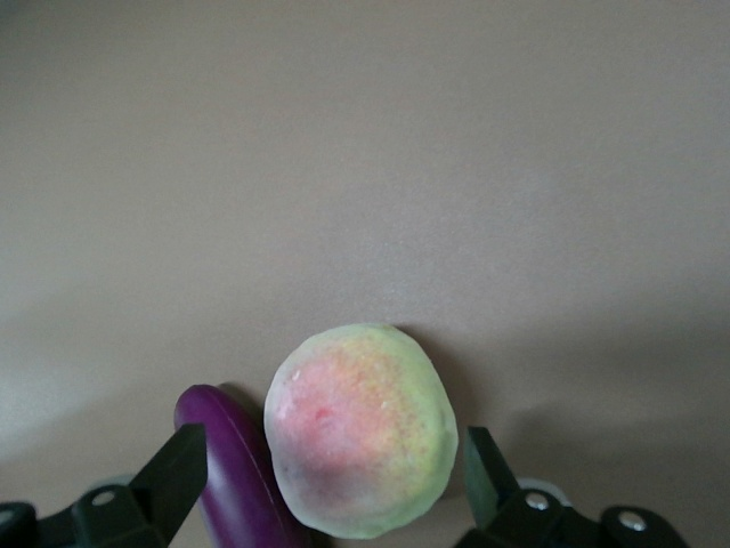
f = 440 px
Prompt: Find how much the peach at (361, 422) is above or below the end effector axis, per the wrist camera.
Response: up: 0.013 meters

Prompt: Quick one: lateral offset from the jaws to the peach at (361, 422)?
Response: right: 0.008 meters

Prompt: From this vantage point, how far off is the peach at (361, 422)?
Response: 0.145 meters

